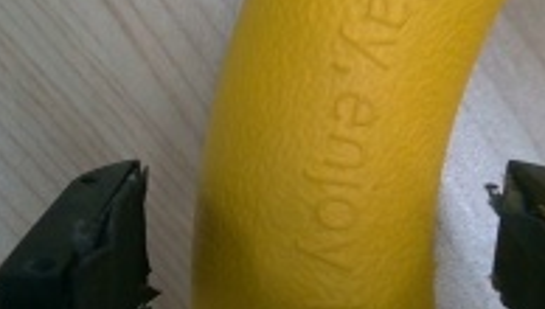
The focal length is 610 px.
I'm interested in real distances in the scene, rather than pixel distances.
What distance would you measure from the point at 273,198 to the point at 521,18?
7.3 centimetres

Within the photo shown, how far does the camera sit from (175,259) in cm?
12.5

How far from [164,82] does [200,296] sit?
0.058 m

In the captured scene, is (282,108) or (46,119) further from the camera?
(46,119)

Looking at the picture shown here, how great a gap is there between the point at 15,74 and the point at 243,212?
65mm

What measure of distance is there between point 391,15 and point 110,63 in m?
0.064

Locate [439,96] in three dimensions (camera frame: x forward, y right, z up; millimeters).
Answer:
(90, 24, 8)

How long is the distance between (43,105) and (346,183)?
0.071 meters

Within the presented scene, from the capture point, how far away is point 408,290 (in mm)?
90

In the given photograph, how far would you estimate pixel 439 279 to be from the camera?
4.99 inches

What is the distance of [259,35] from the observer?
0.092m

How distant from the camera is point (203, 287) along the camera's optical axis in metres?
0.080

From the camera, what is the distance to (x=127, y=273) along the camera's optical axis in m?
0.086

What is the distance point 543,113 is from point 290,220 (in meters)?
0.069

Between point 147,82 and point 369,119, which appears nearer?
point 369,119

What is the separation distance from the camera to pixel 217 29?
126mm

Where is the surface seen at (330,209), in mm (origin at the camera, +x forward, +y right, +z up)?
(86, 8, -8)

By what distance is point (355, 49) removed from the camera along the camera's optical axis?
8.6 cm

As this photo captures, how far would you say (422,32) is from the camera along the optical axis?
87mm

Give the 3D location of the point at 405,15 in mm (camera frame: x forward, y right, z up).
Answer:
(86, 19, 19)

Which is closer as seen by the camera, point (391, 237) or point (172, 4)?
point (391, 237)
